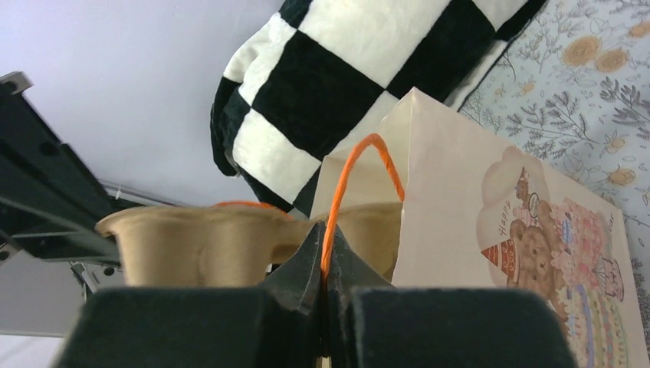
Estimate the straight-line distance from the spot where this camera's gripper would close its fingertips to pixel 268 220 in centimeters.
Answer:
4.1

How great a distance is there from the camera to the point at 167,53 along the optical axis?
59.7 centimetres

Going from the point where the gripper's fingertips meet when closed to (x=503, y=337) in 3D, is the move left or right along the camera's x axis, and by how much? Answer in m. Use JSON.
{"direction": "right", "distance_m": 0.017}

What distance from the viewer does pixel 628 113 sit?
1.143 feet

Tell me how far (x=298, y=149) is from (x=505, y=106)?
0.311m

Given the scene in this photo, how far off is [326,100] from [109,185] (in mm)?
594

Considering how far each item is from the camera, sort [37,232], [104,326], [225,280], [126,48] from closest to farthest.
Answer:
[104,326] < [225,280] < [37,232] < [126,48]

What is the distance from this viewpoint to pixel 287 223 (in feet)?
0.606

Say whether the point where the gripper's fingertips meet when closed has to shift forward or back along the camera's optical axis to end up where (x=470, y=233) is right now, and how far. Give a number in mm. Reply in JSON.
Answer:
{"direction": "forward", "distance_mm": 41}

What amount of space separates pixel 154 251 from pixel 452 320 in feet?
0.514

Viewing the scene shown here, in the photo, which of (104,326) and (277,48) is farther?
(277,48)

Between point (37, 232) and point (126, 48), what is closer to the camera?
point (37, 232)

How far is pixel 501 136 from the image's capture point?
458 mm

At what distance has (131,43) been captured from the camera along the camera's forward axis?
1.885 feet

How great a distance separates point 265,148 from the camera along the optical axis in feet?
1.850

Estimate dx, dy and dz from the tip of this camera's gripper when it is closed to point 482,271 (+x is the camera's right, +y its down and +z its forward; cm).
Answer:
(8.8, 2.9, 3.7)

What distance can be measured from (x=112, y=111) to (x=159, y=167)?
16.0cm

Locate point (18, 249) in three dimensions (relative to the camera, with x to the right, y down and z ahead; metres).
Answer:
(-0.193, 0.038, 0.204)

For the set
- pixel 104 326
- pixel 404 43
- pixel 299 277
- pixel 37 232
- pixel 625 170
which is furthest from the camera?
pixel 404 43

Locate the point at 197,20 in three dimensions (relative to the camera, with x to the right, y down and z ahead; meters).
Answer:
(-0.227, -0.290, 0.569)

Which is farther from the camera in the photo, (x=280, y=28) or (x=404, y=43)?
(x=280, y=28)

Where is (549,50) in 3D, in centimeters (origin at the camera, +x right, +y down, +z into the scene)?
(29.8, -18.5, 44.0)

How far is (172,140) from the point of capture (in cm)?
72.3

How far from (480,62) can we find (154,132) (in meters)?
0.638

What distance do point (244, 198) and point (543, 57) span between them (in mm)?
716

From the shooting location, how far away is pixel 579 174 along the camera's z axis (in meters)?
0.366

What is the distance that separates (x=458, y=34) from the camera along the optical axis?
0.445m
